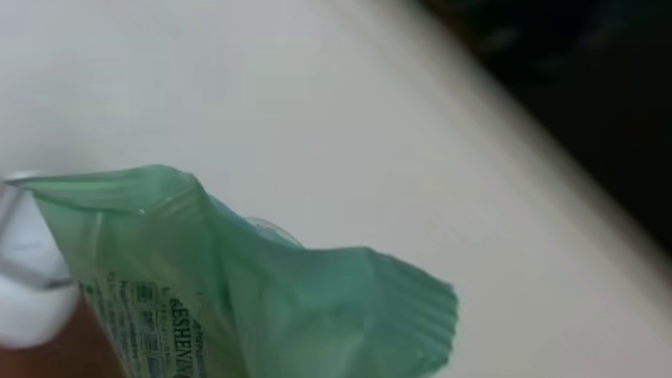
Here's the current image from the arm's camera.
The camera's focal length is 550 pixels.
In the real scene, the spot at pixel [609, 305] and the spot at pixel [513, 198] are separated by 198 millimetres, point to point.
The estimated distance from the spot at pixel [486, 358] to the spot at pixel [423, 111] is 357 millimetres.
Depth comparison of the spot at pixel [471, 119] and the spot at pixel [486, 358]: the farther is the spot at pixel [486, 358].
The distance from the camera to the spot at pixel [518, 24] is 477 millimetres.
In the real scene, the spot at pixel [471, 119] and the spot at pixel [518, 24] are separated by 89 millimetres, point to point.
